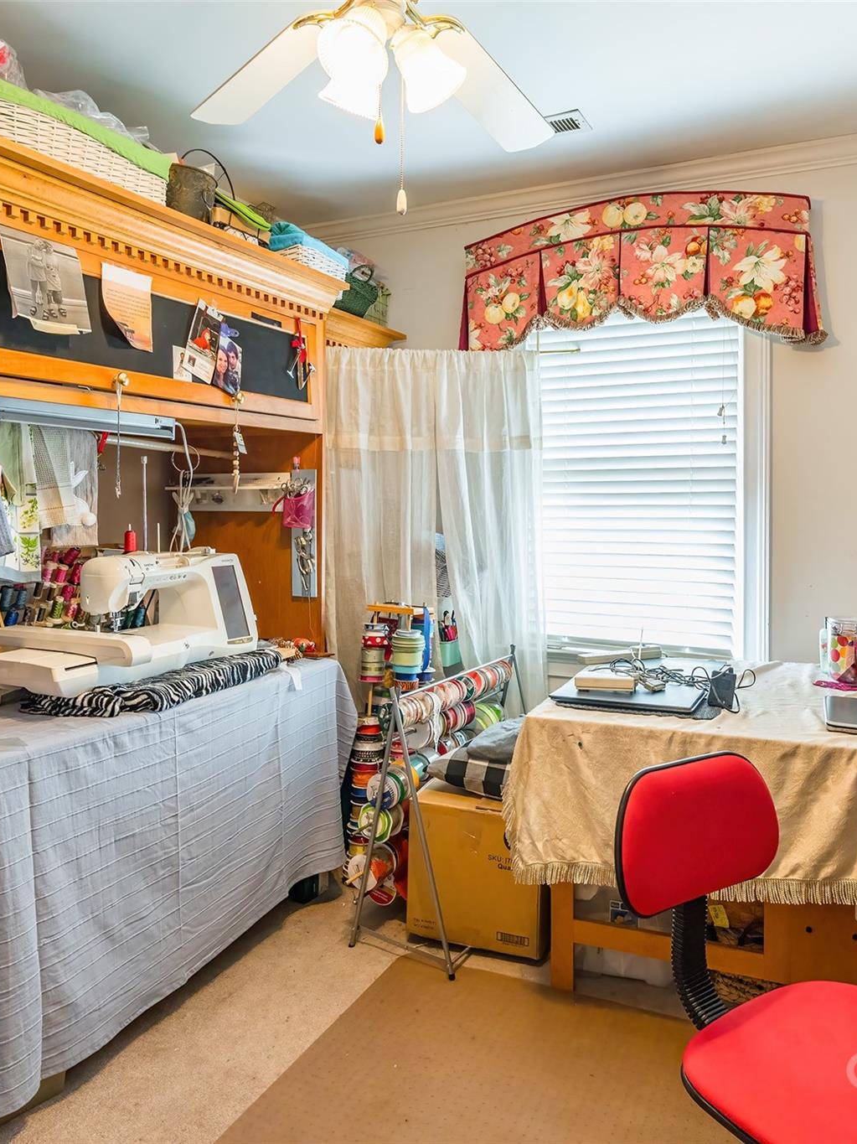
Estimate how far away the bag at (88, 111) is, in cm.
185.9
